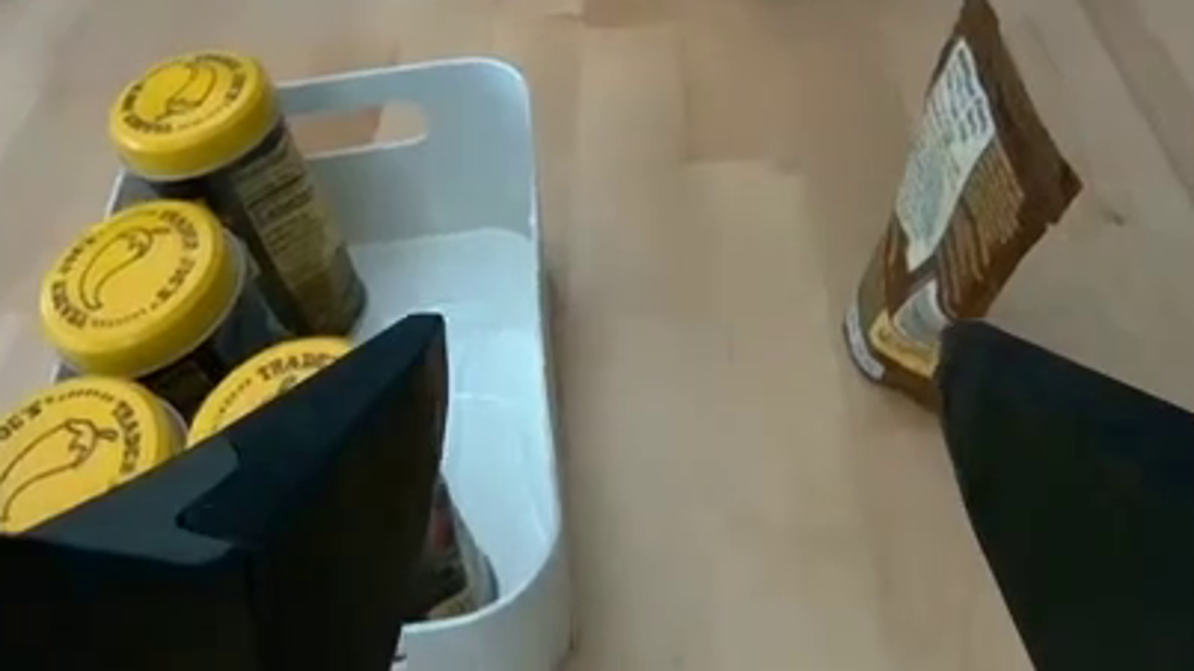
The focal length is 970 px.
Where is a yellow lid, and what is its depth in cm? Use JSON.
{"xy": [87, 434], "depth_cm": 20.6}
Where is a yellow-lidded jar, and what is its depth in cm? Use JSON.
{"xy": [200, 132], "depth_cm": 27.7}
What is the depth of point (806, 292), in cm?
35.2
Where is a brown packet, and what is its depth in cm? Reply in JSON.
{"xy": [993, 185], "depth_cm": 24.3}
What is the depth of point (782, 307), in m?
0.349
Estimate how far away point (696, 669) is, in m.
0.267
